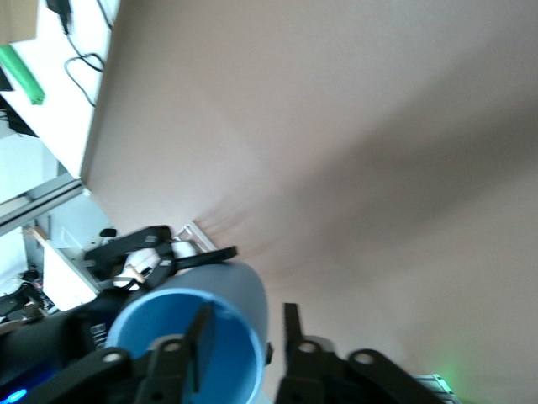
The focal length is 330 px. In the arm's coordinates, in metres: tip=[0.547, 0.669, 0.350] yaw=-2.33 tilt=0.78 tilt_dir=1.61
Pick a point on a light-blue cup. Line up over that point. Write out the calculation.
Light-blue cup: at (230, 285)
Where the gripper would land: (421, 109)
Error right in the picture ≈ -0.028 m
Error up in the picture ≈ -0.008 m
Picture right, in the arm's axes = (cos(yaw), sin(yaw)) = (cos(-2.33), sin(-2.33)) = (-0.688, -0.725)
Picture up, in the arm's axes = (-sin(yaw), cos(yaw)) = (0.725, -0.688)
Move = error right × picture right + error up × picture up = -0.028 × (-0.688, -0.725) + (-0.008) × (0.725, -0.688) = (0.013, 0.026) m
New position = tip + move = (0.547, 0.669) + (0.013, 0.026) = (0.560, 0.695) m
Length of the move = √(0.013² + 0.026²) = 0.029 m
Lined up to begin with (within 0.02 m)? 0.029 ≥ 0.02, so no
